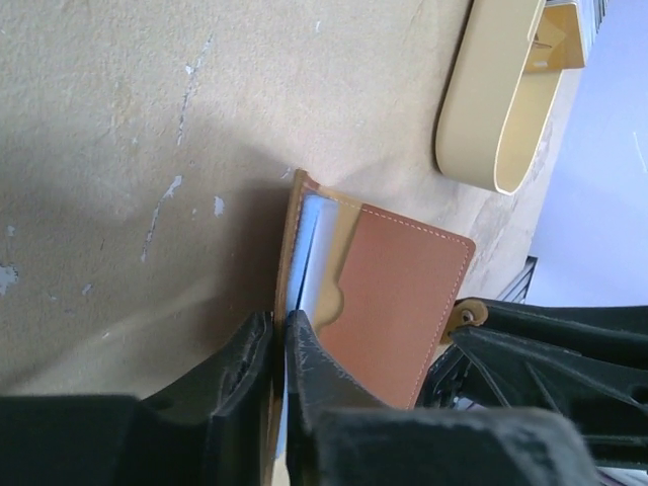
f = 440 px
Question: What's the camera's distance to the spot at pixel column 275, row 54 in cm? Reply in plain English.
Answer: The estimated depth of the spot at pixel column 275, row 54 from the camera is 15.8 centimeters.

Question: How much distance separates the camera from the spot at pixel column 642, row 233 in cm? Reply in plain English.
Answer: From the lens, the spot at pixel column 642, row 233 is about 61.7 centimeters away.

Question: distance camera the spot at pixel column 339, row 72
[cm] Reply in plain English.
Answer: From where the picture was taken, the spot at pixel column 339, row 72 is about 19.0 centimeters away.

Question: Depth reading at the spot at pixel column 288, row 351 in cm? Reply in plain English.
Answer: The camera is separated from the spot at pixel column 288, row 351 by 10.2 centimeters.

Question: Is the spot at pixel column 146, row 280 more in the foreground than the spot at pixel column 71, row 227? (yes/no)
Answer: No

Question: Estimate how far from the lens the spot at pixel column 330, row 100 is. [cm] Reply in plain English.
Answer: Measured from the camera, the spot at pixel column 330, row 100 is 19.1 centimeters away.

